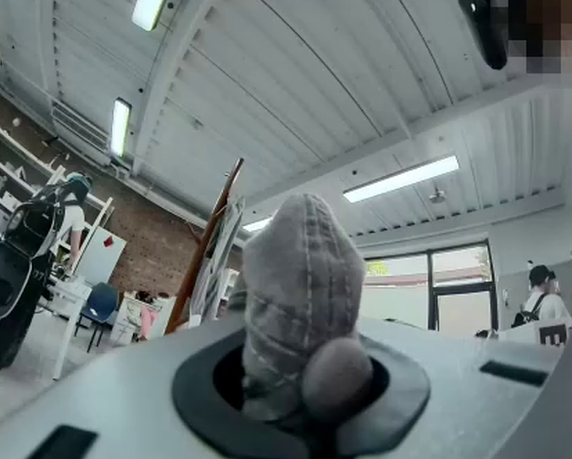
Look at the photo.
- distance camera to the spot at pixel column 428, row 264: 9.9 feet
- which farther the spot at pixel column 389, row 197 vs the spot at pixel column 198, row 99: the spot at pixel column 389, row 197
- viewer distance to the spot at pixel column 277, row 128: 6.7 feet
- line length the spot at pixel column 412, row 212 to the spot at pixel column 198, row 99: 10.5 feet
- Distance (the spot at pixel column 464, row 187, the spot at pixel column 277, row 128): 7.9 feet
